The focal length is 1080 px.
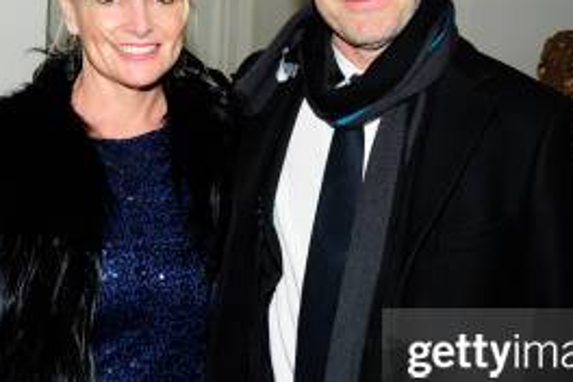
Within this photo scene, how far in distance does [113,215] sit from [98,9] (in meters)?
0.31

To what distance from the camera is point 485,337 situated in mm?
1681

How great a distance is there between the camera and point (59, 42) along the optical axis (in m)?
1.77

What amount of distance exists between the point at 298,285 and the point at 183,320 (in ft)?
0.71

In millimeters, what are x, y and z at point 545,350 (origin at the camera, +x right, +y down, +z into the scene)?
(416, 257, 1735)

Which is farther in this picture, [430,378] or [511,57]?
[511,57]

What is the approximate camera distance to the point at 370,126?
178 cm

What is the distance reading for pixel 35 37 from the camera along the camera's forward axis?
302 cm

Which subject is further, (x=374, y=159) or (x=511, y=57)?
(x=511, y=57)

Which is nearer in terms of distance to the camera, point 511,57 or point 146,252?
point 146,252

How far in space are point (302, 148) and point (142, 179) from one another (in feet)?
0.97

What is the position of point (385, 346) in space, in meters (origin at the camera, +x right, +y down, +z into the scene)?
(0.15, 0.24, 1.67)

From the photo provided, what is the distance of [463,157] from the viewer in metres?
1.66

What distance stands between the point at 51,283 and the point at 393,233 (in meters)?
0.53

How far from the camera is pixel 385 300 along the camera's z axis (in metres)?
1.66

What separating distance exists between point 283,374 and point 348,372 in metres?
0.15

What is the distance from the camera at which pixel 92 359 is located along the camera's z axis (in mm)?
1575

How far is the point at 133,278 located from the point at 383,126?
0.47 metres

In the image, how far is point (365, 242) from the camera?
1.68 m

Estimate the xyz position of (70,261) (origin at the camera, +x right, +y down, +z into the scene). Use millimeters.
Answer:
(-316, 103, 1568)

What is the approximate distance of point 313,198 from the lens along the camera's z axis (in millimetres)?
1785
